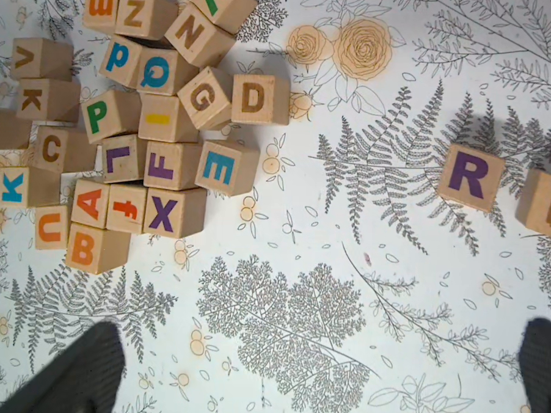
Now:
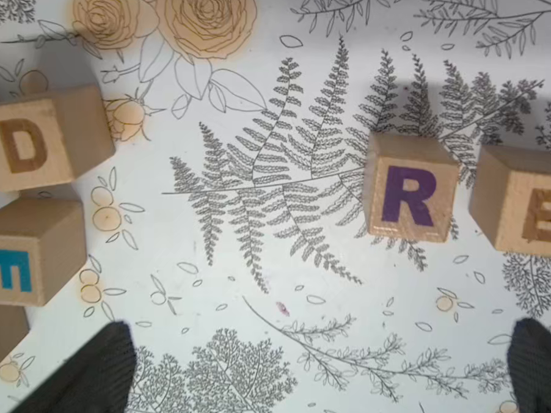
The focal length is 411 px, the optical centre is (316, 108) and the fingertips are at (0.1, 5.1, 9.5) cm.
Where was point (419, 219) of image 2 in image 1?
[474, 192]
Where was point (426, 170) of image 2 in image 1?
[482, 159]
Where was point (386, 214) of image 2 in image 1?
[452, 183]
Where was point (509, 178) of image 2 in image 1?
[539, 177]
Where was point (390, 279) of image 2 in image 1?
[448, 256]
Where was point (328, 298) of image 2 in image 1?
[401, 260]
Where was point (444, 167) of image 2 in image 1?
[495, 159]
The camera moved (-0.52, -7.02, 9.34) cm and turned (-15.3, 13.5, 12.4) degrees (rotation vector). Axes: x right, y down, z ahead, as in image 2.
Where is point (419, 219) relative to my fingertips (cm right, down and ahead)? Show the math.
Match in image 1: (474, 192)
Lens distortion: small
Without the rotation = (474, 192) rotated by (15.3, -13.5, -12.4) degrees = (371, 56)
Disparity in y = 56 − 219 = -163 px
Pixels from centre = 56 − 108 = -52 px
Depth = (focal length × move down − pixels from centre × move ahead) ÷ disparity = (411 × (-7.02) − (-52) × 9.34) ÷ (-163) = (-2885.22 − (-485.68)) ÷ (-163) = -2399.54 ÷ (-163) = 14.7 cm
Right of the camera ≈ 3.7 cm
Down from the camera ≈ 3.7 cm
From the fingertips = (right, down, depth) − fingertips = (3.7, 3.7, 14.7) − (0.1, 5.1, 9.5) = (3.6, -1.4, 5.2) cm
Would the fingertips close on that exact spot? no
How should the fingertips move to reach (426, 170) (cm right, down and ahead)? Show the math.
Match in image 1: (482, 159)
Lens distortion: small
Without the rotation = (482, 159) rotated by (15.3, -13.5, -12.4) degrees = (374, 24)
Disparity in y = 24 − 170 = -146 px
Pixels from centre = 24 − 108 = -84 px
Depth = (focal length × move down − pixels from centre × move ahead) ÷ disparity = (411 × (-7.02) − (-84) × 9.34) ÷ (-146) = (-2885.22 − (-784.56)) ÷ (-146) = -2100.66 ÷ (-146) = 14.4 cm
Right of the camera ≈ 3.9 cm
Down from the camera ≈ 2.0 cm
From the fingertips = (right, down, depth) − fingertips = (3.9, 2.0, 14.4) − (0.1, 5.1, 9.5) = (3.8, -3.1, 4.9) cm
Would the fingertips close on that exact spot? no
